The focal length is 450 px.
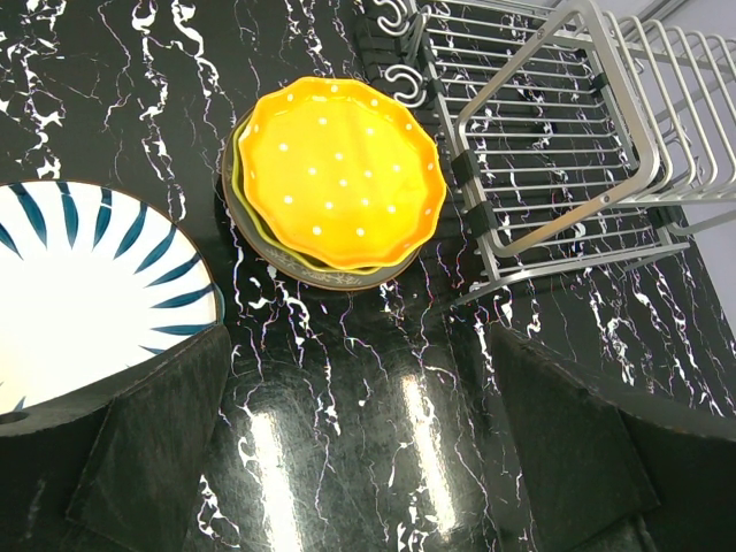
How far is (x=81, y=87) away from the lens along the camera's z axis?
398mm

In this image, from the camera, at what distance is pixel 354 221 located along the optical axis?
412 millimetres

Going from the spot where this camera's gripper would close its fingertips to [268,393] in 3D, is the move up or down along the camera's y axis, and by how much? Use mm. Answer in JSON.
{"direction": "down", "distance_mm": 79}

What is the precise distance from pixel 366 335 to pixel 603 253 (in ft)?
1.243

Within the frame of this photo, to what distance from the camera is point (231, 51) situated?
0.471 m

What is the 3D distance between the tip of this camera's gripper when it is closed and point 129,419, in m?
0.078

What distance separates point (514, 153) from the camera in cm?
60.0

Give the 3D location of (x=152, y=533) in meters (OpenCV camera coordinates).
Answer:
(-0.046, 0.054, 0.094)

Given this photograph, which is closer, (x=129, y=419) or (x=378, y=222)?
(x=129, y=419)

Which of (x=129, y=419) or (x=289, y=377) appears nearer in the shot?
(x=129, y=419)

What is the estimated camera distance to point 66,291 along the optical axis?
31.3 centimetres

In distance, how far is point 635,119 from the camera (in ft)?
0.964

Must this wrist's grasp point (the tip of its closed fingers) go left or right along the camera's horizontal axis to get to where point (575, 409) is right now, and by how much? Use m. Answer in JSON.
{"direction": "right", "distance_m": 0.044}

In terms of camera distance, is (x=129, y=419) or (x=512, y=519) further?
(x=512, y=519)

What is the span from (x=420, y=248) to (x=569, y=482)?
14.36 inches

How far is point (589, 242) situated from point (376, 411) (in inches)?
15.40

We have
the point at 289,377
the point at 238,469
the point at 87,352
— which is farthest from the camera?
the point at 289,377

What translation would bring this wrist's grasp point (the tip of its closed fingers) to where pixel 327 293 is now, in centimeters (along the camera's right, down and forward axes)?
(-3.9, -0.6, 28.9)

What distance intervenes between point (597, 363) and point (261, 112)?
48.2cm

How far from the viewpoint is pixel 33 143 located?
37.0 cm

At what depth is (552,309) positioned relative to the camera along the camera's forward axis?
1.801 ft

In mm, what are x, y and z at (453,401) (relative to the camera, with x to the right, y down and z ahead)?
(86, 125, 459)

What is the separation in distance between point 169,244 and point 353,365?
19.5 centimetres

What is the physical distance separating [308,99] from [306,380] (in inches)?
10.42

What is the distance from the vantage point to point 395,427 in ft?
1.400

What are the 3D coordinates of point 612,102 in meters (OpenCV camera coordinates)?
(0.332, -0.243, 0.608)

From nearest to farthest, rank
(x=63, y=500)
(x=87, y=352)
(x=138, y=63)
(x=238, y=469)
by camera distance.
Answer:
(x=63, y=500)
(x=87, y=352)
(x=238, y=469)
(x=138, y=63)
